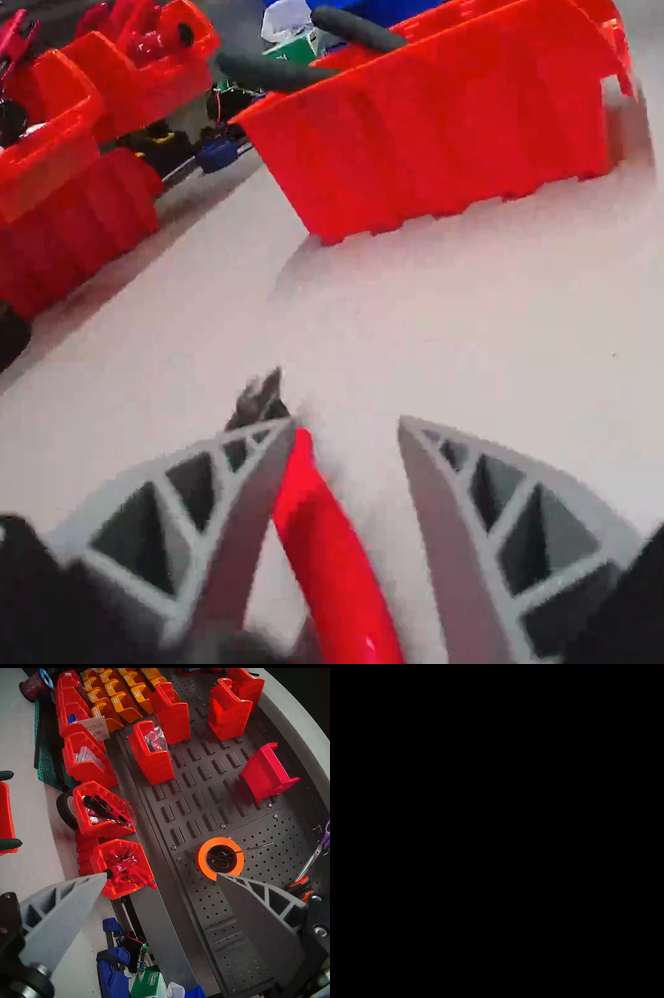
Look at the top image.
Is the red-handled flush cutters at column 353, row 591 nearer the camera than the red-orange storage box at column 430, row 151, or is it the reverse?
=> the red-handled flush cutters
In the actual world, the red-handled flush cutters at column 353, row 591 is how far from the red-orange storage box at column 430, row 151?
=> 18 centimetres
